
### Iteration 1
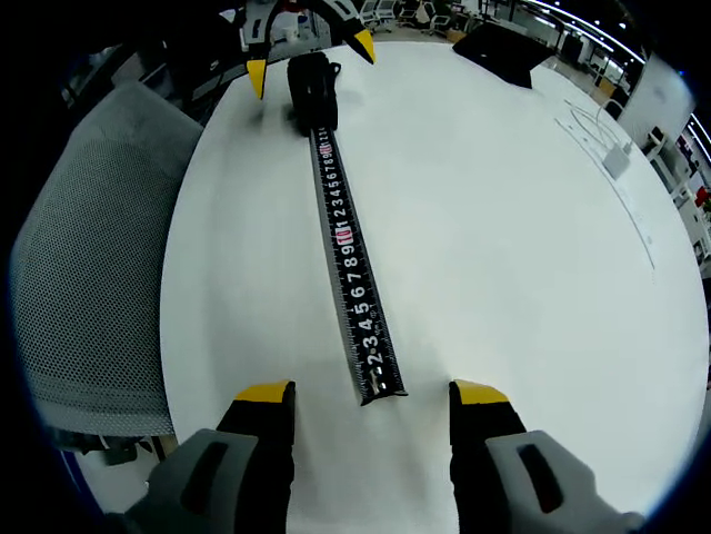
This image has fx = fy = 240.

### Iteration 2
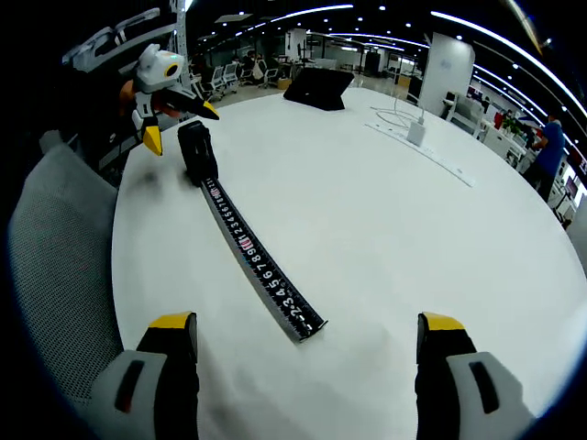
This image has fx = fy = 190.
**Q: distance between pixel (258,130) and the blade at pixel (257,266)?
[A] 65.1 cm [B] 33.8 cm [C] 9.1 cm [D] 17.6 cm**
[B]

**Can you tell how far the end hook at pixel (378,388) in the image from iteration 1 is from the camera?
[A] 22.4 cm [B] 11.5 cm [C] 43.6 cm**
[B]

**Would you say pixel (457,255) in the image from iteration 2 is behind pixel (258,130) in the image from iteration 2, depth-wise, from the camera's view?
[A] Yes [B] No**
[B]

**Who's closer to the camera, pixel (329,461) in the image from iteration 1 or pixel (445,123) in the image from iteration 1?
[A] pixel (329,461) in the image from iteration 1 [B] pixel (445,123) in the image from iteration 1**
[A]

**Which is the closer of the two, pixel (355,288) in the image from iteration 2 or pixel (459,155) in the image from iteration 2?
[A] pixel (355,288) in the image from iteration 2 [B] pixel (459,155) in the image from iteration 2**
[A]

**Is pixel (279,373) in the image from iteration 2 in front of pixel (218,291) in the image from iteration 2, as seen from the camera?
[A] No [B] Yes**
[B]

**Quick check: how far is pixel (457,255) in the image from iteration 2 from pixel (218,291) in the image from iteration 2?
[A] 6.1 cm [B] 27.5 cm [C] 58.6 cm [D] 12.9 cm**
[B]

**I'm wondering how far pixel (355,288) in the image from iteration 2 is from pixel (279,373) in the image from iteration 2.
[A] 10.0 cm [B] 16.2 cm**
[A]

